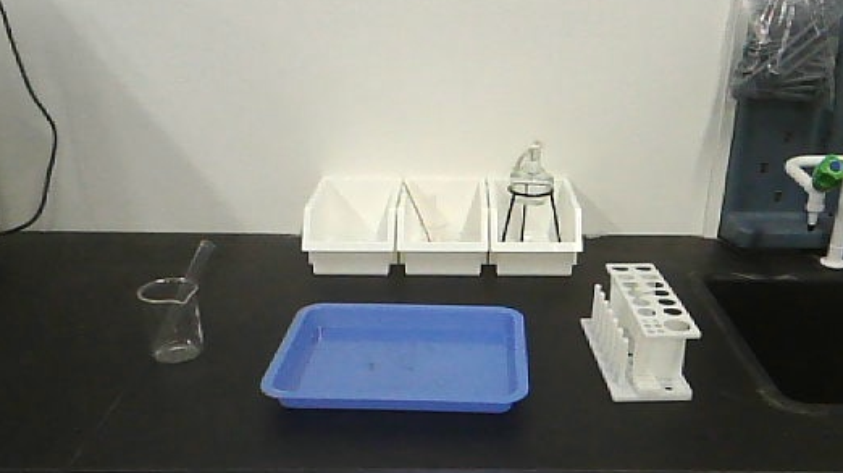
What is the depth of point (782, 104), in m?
1.444
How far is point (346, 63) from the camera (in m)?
1.451
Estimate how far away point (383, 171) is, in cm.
153.2
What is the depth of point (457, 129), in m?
1.495
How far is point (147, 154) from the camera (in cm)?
153.9
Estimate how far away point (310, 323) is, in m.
1.166
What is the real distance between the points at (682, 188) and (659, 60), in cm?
24.3
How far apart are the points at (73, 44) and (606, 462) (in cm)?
122.2
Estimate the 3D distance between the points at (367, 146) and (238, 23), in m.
0.314
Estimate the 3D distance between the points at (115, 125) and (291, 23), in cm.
39.9
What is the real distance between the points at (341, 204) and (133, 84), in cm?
44.0
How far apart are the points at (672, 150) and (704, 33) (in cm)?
21.2
